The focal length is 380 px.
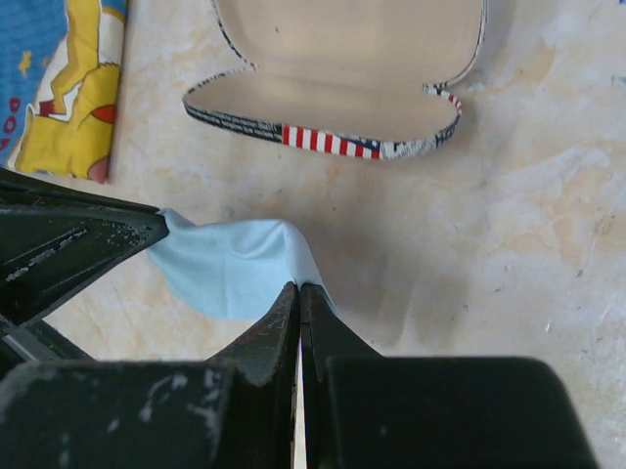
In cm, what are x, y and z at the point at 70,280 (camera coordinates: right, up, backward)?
(-11.7, -2.1, -18.4)

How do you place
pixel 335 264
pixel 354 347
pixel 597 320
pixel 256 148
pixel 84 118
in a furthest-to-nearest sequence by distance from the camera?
pixel 84 118
pixel 256 148
pixel 335 264
pixel 597 320
pixel 354 347

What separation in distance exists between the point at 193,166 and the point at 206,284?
12.3cm

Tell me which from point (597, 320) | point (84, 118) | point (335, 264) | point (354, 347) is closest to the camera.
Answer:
point (354, 347)

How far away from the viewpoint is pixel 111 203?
0.604ft

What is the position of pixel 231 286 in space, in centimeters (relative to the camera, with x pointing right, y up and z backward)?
(-4.1, -2.5, -19.5)

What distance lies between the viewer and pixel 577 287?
0.167 m

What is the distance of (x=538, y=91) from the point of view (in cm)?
17.7

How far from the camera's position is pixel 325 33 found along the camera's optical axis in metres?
0.234

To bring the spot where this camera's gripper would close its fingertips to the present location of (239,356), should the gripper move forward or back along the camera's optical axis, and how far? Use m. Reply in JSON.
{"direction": "back", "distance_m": 0.070}

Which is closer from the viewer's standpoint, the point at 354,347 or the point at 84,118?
the point at 354,347

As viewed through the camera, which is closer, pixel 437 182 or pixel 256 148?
pixel 437 182

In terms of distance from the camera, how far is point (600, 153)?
0.164m

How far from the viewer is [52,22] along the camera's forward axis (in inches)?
14.48

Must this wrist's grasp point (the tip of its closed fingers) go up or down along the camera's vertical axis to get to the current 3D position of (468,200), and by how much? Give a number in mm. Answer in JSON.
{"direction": "up", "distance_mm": 39}

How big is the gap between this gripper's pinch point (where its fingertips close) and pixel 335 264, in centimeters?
7.9

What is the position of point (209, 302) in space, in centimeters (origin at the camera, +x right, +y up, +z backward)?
(-5.4, -3.4, -20.2)

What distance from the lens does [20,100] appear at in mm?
397

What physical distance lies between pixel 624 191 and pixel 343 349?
0.153 metres

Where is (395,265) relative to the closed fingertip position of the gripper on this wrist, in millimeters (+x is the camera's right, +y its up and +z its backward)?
(48, 5, -59)

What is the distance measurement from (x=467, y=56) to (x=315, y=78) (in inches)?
3.49

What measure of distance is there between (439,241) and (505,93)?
78 mm

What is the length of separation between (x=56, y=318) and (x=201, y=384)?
1.399 ft

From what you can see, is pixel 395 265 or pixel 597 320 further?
pixel 395 265

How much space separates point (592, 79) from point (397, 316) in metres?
0.142

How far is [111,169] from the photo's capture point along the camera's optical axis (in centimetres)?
33.7

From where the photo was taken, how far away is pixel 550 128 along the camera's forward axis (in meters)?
0.174
